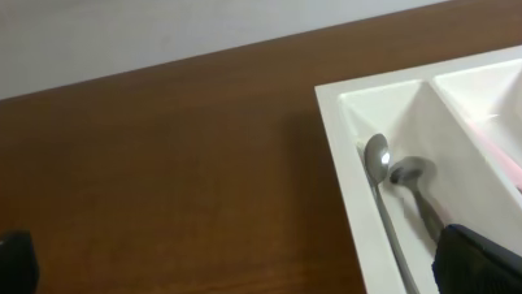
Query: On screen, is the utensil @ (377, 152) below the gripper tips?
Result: no
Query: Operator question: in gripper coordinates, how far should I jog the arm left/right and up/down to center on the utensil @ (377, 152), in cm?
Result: 10.7 to the right and 10.8 down
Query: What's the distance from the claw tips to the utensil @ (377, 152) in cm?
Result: 25.5
